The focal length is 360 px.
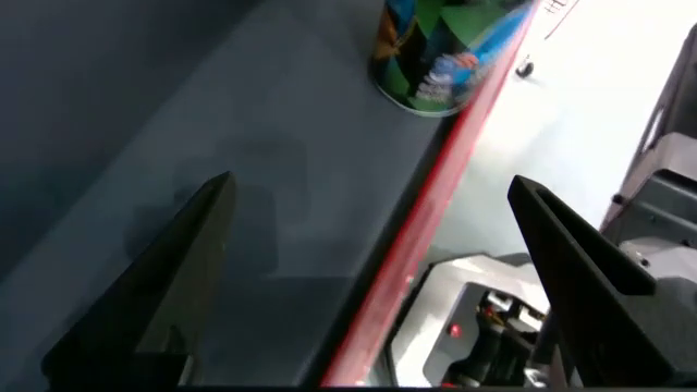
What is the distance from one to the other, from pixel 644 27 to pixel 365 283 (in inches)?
78.16

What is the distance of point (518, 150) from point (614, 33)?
0.784 meters

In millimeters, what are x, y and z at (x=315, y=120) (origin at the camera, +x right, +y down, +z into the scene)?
(-17, -48, 205)

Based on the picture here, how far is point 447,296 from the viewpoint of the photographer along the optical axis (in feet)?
2.989

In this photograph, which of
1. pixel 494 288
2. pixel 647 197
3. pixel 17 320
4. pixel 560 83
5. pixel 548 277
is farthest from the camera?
pixel 560 83

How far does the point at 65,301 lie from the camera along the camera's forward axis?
0.164 metres

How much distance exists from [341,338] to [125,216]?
0.403 feet

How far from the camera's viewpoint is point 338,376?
6.40 inches

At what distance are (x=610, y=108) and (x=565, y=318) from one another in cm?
167.0

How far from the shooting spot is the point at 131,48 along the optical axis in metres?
0.215

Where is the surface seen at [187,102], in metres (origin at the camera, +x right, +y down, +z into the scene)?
(-0.090, -0.058, 0.204)

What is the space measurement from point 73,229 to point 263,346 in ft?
0.362

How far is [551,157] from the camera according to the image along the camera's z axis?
1.334m

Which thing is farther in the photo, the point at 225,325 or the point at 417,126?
the point at 417,126

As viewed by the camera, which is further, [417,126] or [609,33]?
[609,33]

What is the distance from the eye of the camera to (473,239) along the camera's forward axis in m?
1.195

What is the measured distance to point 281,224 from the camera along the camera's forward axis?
18.3 cm

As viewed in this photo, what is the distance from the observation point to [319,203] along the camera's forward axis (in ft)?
0.616

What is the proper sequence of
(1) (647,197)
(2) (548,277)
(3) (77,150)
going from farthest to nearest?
1. (1) (647,197)
2. (3) (77,150)
3. (2) (548,277)

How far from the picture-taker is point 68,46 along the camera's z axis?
21.2 cm

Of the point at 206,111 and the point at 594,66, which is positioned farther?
the point at 594,66

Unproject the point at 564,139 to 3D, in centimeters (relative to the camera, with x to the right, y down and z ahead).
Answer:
(84.3, -24.7, 136.6)

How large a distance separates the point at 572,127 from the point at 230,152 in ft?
5.073
